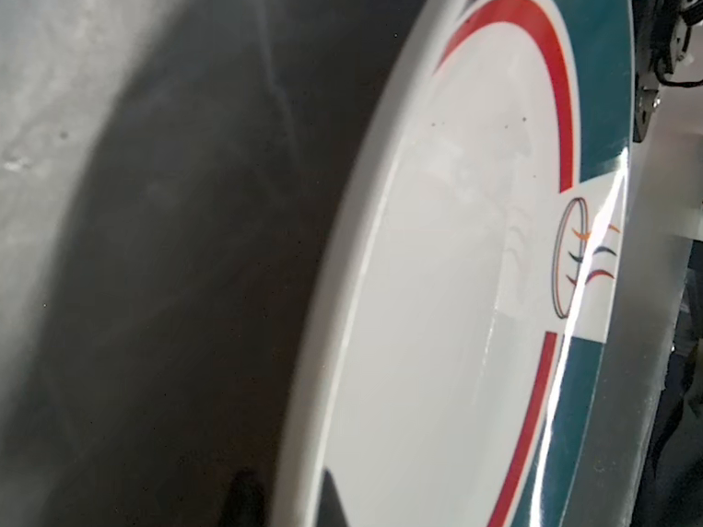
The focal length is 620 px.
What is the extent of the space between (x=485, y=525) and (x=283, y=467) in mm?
143

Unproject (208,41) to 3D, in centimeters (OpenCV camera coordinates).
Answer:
(-2.0, -2.9, 8.1)

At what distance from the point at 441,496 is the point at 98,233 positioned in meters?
0.128

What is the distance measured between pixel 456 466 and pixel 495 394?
0.025m

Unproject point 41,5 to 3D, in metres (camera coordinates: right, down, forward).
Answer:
(-0.034, -0.026, 0.060)

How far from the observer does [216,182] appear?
0.090m

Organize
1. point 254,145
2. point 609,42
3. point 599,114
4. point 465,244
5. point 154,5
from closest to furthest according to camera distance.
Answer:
1. point 154,5
2. point 254,145
3. point 465,244
4. point 609,42
5. point 599,114

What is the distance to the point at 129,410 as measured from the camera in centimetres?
8.9

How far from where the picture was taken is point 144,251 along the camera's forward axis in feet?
0.270

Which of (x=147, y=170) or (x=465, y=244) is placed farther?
(x=465, y=244)

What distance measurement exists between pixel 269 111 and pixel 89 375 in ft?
0.145

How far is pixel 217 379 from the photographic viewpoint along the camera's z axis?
10.3 centimetres

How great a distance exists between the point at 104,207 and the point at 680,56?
32.2 centimetres

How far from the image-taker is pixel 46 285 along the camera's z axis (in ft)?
0.235

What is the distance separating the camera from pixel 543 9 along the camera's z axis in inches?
5.49

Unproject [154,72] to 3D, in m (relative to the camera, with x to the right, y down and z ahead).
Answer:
(-0.026, -0.023, 0.075)

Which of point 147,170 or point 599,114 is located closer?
point 147,170

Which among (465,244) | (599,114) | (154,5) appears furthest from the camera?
(599,114)

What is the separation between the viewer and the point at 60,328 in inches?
2.96

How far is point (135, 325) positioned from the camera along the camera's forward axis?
0.085 meters

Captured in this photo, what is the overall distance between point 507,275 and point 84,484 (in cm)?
12.8

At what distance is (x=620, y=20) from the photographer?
0.564 ft
